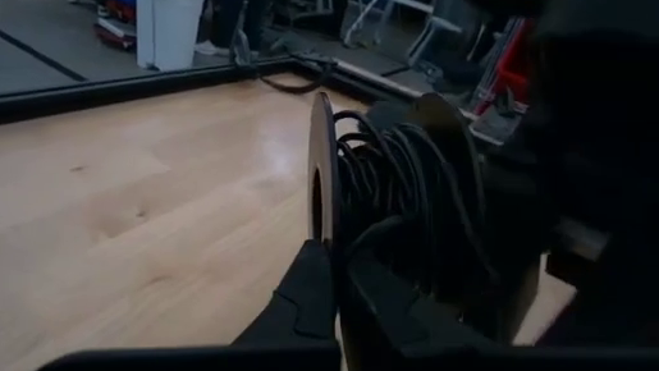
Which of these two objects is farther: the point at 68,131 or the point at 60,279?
the point at 68,131

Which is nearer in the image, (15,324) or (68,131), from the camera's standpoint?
(15,324)

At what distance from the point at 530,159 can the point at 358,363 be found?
3.74 inches

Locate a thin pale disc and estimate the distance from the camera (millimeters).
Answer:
[323,168], 115 millimeters

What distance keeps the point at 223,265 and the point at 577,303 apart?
0.195 metres

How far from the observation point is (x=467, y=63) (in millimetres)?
3129

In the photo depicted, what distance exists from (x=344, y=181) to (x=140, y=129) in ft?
1.054

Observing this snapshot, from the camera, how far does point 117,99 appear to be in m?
0.405

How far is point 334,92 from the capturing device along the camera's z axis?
0.625 metres

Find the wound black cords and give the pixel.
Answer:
(410,207)

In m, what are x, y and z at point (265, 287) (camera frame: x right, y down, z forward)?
(-0.039, 0.062, 0.252)

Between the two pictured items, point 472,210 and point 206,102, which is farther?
point 206,102

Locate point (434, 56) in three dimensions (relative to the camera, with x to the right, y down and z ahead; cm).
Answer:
(78.3, -96.6, 318.1)

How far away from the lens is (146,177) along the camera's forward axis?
31.5cm

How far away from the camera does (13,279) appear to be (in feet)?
0.669

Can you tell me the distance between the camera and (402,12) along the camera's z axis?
491.9 centimetres

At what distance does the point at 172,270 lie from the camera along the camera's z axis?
241 mm

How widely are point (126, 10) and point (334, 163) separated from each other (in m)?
3.479

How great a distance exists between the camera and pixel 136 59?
2868 millimetres
